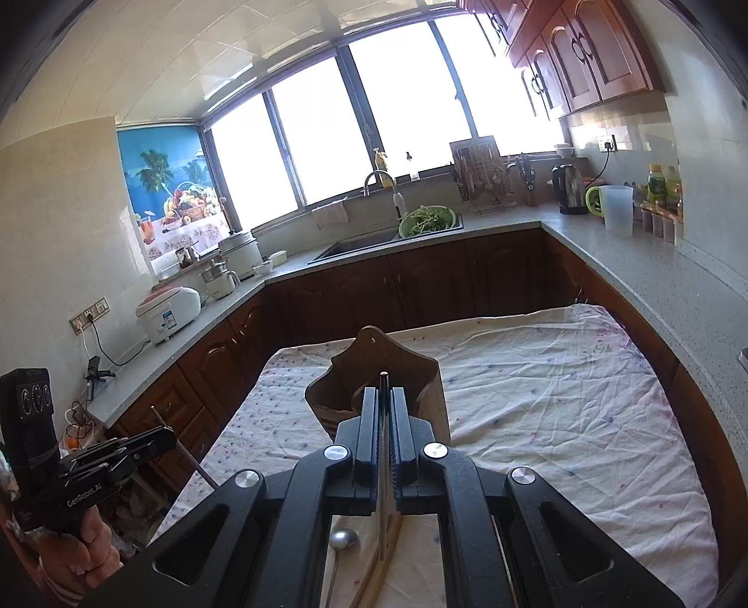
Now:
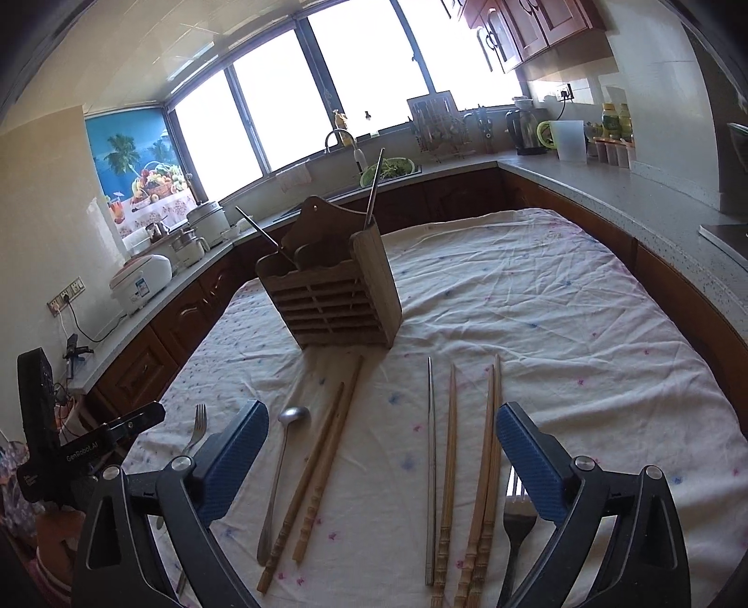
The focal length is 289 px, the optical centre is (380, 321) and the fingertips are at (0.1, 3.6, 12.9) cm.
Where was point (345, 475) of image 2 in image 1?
[392, 601]
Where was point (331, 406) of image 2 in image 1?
[379, 537]
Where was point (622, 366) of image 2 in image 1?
[637, 521]
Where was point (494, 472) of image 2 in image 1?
out of view
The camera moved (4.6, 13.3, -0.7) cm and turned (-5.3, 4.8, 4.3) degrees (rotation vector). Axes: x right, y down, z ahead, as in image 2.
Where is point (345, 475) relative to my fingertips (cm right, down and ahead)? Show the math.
Same point in image 1: (392, 601)
Lens distortion: too large to triangulate
Estimated depth ≈ 21.9 cm
Right of the camera ≈ -2.9 cm
Down from the camera ≈ 13.2 cm
From the fingertips = (right, down, depth) - fingertips = (-2.9, 13.2, 21.9) - (0.1, 3.6, 12.9) = (-3.0, 9.6, 9.0) cm
Would closing now pinch that exact spot? no
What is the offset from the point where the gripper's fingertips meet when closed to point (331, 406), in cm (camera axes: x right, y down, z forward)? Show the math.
Same point in image 1: (379, 537)
Lens distortion: too large to triangulate
Estimated depth ≈ 28.8 cm
Right of the camera ≈ -5.1 cm
Down from the camera ≈ 8.9 cm
From the fingertips = (right, down, depth) - fingertips = (-5.1, 8.9, 28.8) - (0.1, 3.6, 12.9) = (-5.2, 5.3, 15.9) cm
Would closing now pinch that exact spot? no
